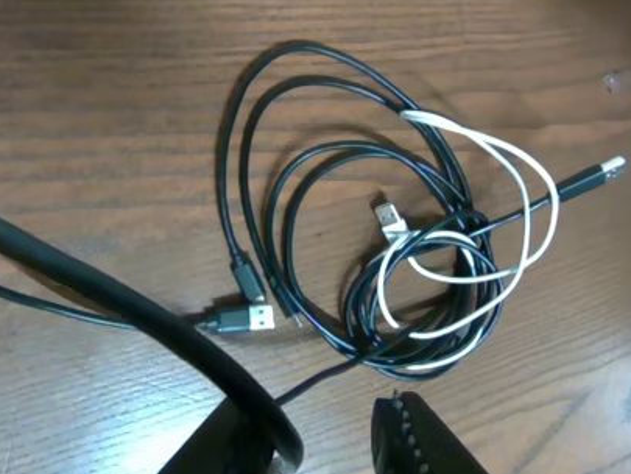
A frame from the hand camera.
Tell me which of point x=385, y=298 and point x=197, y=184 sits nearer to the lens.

Point x=197, y=184 is closer to the camera.

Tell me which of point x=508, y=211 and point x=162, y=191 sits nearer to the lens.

Point x=162, y=191 is closer to the camera.

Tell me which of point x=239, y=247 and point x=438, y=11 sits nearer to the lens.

Point x=239, y=247 is closer to the camera.

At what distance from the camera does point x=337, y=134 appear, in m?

It's about 0.298 m away.

